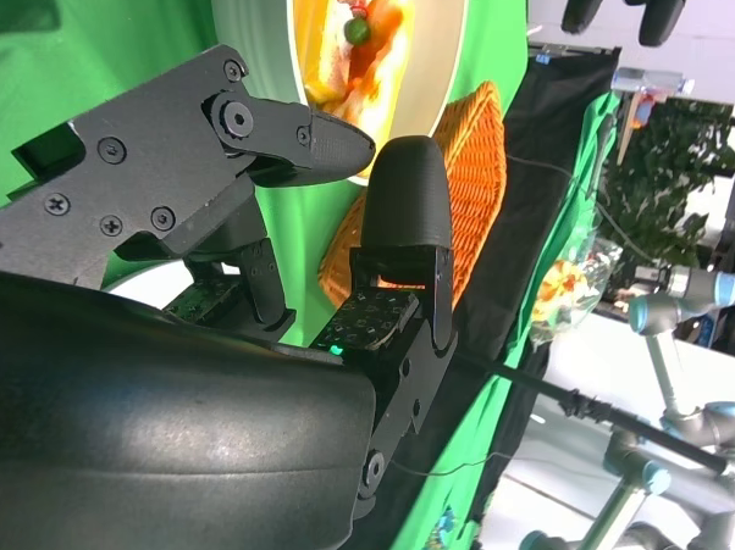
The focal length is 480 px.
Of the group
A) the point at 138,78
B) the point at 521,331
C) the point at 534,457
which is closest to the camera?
the point at 138,78

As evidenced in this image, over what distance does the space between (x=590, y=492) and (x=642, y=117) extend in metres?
3.091

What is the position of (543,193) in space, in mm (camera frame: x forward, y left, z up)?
(1047, -396, 183)

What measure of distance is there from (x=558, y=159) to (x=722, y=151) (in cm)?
406.7

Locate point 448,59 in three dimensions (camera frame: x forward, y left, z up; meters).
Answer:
(0.353, -0.061, 0.163)

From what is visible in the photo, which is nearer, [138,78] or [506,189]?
[138,78]

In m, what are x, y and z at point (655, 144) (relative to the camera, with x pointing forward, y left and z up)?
(4.186, -2.616, 1.189)

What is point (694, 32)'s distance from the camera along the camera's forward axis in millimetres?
2430

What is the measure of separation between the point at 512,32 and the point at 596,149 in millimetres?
559

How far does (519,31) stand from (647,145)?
4.251 metres

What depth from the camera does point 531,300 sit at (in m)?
0.993

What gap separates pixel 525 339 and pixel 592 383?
917 millimetres

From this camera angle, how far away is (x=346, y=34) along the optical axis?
0.263 meters

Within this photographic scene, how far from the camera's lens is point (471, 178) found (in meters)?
0.593

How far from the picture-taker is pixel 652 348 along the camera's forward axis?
1.515 m

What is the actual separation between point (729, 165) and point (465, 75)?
461.1 cm

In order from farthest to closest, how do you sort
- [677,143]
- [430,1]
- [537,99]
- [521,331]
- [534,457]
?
[677,143]
[534,457]
[537,99]
[521,331]
[430,1]

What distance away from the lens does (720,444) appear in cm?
145.0

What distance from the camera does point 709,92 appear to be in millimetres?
2666

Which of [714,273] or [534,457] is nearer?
[714,273]

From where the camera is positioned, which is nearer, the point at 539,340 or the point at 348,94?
the point at 348,94

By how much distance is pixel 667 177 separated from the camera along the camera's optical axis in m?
4.159

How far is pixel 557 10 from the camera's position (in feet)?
8.851
